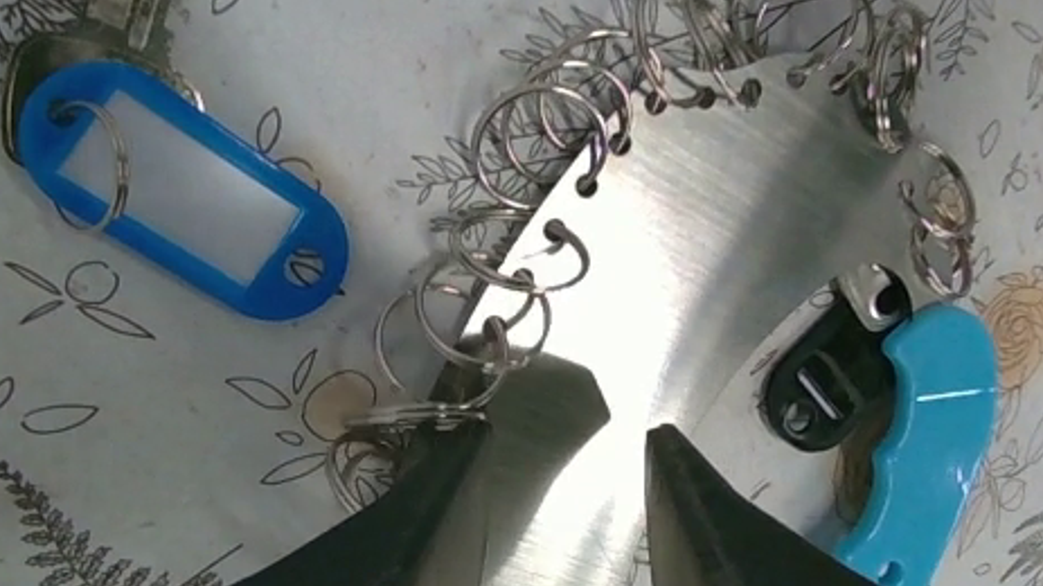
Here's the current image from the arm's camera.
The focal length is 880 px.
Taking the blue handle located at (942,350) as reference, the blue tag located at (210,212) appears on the left side in the photo.
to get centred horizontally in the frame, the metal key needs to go right.
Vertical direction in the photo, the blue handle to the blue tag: up.
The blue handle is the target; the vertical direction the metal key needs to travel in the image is down.
